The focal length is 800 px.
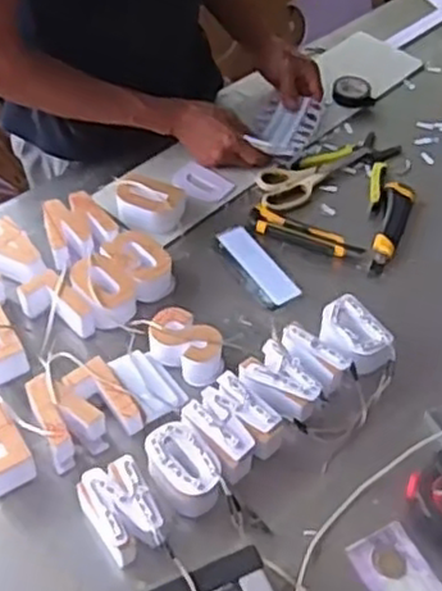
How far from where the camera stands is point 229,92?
1325 mm

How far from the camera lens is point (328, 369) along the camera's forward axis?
0.89 meters

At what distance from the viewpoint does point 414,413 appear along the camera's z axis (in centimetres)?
90.2

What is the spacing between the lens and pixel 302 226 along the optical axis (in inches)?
42.61

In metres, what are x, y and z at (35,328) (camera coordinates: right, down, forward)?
(-0.221, 0.039, 0.972)

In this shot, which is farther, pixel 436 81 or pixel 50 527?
pixel 436 81

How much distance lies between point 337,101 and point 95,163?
1.310ft

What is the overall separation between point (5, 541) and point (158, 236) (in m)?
0.42

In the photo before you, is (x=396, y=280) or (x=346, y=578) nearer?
(x=346, y=578)

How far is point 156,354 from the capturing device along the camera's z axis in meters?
0.94

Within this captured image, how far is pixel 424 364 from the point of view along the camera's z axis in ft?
3.13

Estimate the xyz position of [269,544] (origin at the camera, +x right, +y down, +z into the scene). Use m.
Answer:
(0.049, 0.246, 0.805)

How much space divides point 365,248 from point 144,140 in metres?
0.36

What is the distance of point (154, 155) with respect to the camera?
1.17 m

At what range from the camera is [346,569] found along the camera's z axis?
79.1 cm

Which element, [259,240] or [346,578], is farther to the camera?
[259,240]

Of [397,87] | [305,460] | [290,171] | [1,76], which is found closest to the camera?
[305,460]

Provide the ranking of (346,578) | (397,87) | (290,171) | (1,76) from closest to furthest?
(346,578), (1,76), (290,171), (397,87)

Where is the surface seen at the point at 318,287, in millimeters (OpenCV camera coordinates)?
(123, -10, 1006)

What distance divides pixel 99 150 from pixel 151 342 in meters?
0.34

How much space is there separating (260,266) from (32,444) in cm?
36.5

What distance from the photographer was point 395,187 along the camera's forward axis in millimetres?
1128

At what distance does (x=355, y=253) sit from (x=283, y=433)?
11.39 inches
